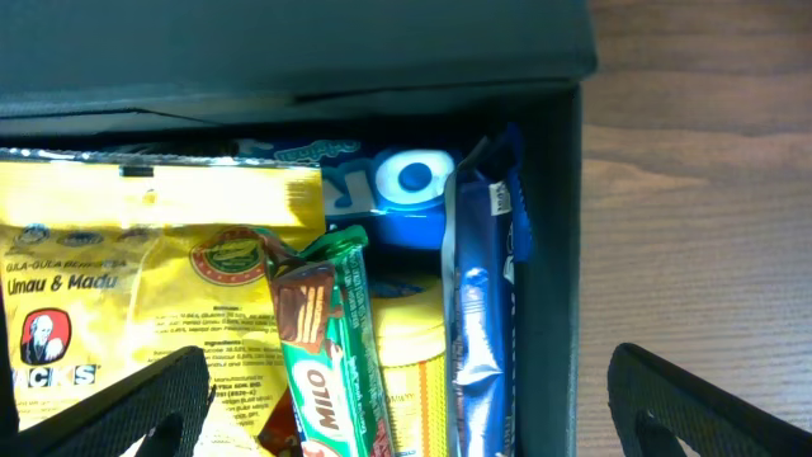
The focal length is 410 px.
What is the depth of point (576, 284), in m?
0.11
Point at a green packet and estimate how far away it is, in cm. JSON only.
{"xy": [320, 293], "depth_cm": 11.7}
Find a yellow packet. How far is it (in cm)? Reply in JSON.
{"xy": [133, 271], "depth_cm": 13.1}
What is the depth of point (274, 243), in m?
0.14
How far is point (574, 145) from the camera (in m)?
0.11
